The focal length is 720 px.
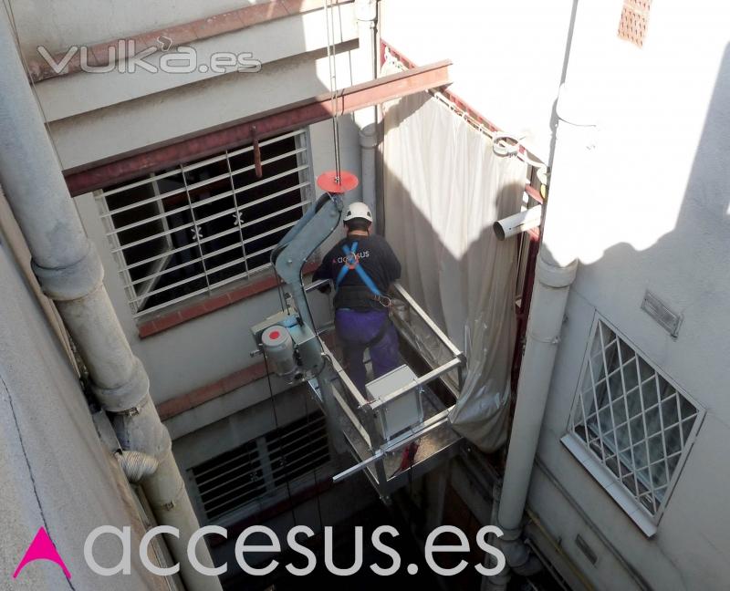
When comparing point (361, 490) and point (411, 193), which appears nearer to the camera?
point (411, 193)

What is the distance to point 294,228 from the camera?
6164mm

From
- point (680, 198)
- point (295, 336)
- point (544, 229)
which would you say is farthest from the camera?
point (295, 336)

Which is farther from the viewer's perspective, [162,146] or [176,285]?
[176,285]

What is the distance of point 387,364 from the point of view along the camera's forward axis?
26.7 feet

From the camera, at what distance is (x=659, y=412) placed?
5523 millimetres

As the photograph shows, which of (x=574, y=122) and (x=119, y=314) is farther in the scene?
(x=119, y=314)

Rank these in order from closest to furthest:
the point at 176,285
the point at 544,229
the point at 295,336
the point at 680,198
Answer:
the point at 680,198, the point at 544,229, the point at 295,336, the point at 176,285

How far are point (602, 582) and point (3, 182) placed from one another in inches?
248

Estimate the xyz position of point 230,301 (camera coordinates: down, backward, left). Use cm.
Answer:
(7, -843, 158)

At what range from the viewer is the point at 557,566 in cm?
766

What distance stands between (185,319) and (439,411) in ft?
10.2

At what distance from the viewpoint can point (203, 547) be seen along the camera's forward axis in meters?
5.95

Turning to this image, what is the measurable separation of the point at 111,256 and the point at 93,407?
2.85m

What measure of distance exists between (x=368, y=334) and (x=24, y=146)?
4461 mm

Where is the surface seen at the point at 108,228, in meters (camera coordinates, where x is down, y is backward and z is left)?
(-0.69, -7.34, 2.63)

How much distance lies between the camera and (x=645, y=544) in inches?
244

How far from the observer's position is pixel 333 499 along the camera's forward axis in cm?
1120

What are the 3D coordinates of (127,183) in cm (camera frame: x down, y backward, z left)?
(-113, -725, 241)

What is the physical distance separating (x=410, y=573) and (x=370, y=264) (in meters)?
5.69

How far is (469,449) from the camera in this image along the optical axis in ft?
27.9

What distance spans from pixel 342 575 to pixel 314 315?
4291mm

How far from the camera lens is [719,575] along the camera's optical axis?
545 cm
